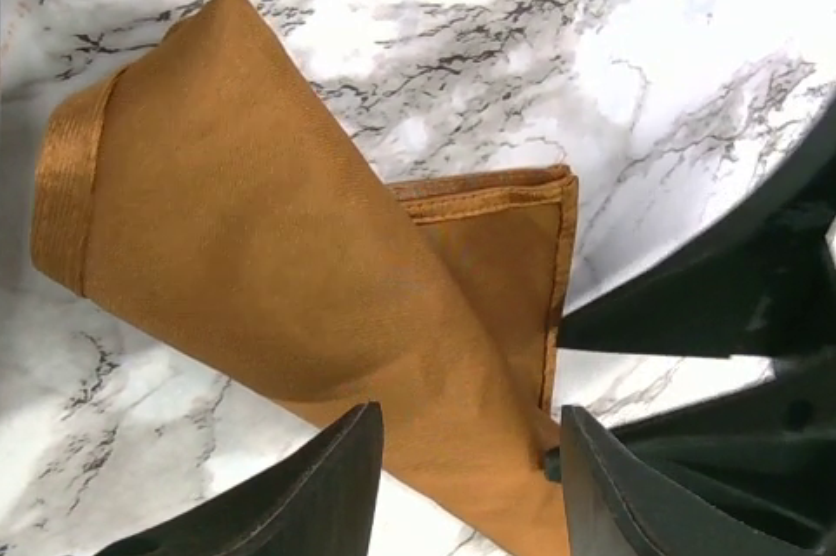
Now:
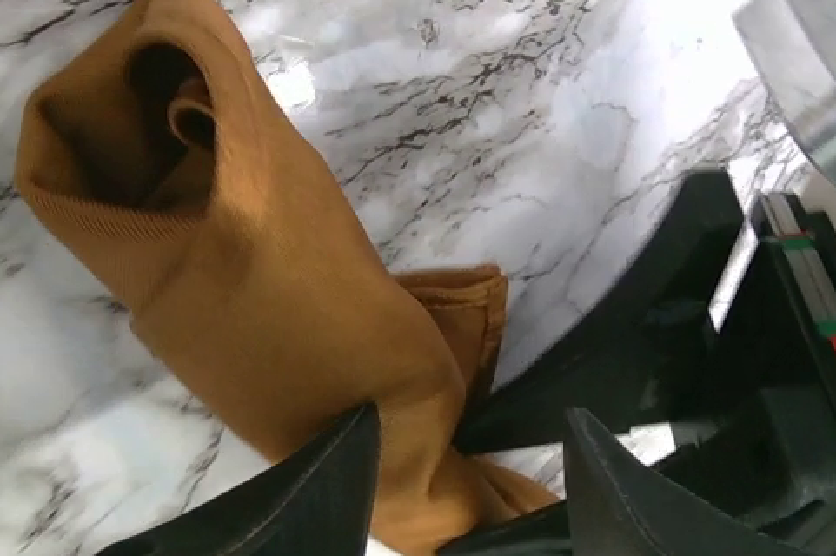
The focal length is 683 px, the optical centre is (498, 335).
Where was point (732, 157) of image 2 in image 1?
[737, 137]
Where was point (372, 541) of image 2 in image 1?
[388, 480]
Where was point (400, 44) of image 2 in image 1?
out of view
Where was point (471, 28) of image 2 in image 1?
out of view
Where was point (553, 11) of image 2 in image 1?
out of view
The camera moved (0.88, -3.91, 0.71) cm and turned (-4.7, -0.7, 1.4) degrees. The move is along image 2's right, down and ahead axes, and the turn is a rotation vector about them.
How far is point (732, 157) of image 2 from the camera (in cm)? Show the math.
Match in image 1: (737, 137)
Lens distortion: small
Without the rotation = (737, 137) rotated by (4.7, 0.7, -1.4) degrees = (748, 67)
Shift in y = 67 - 157 = -90 px
Pixels from centre = 67 - 335 = -268 px
Depth = (focal length × move down - pixels from centre × move ahead) / shift = (683 × (-3.91) - (-268) × 0.71) / (-90) = (-2670.53 - (-190.28)) / (-90) = -2480.25 / (-90) = 27.6 cm
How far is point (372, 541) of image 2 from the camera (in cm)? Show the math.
Match in image 1: (388, 480)
Lens distortion: small
Without the rotation = (388, 480) rotated by (4.7, 0.7, -1.4) degrees = (401, 425)
Shift in y = 425 - 541 = -116 px
Pixels from centre = 425 - 335 = 90 px
Depth = (focal length × move down - pixels from centre × move ahead) / shift = (683 × (-3.91) - 90 × 0.71) / (-116) = (-2670.53 - 63.9) / (-116) = -2734.43 / (-116) = 23.6 cm
